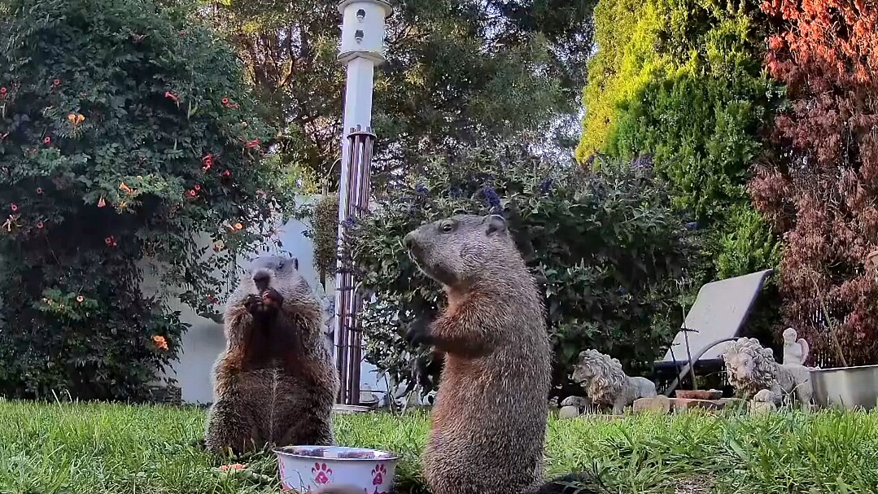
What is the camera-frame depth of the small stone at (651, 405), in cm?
548.4
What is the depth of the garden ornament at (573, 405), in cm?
581.2
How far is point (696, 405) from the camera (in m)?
5.328
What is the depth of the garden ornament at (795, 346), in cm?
664.1
